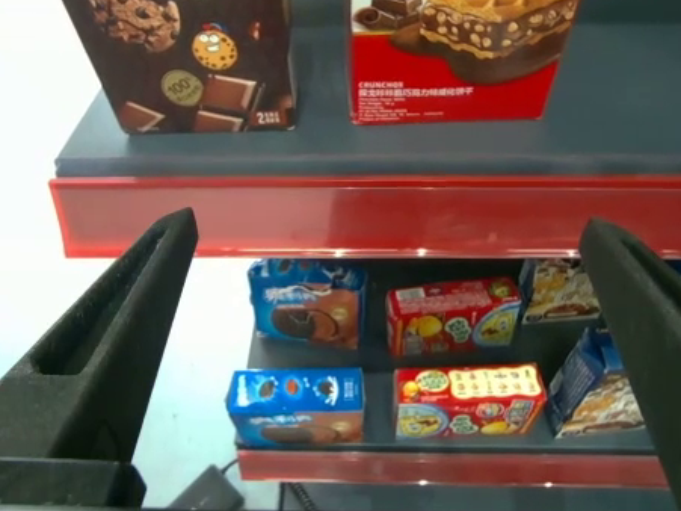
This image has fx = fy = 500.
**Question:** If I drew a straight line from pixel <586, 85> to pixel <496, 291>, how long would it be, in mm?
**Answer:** roughly 331 mm

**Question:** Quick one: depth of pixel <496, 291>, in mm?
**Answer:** roughly 560 mm

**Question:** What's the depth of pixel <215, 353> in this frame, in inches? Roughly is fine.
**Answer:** roughly 51 in

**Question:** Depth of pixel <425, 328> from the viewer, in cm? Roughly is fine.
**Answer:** roughly 56 cm

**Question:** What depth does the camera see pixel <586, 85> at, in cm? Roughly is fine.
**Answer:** roughly 26 cm

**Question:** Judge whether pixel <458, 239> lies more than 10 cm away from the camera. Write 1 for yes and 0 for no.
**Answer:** 1

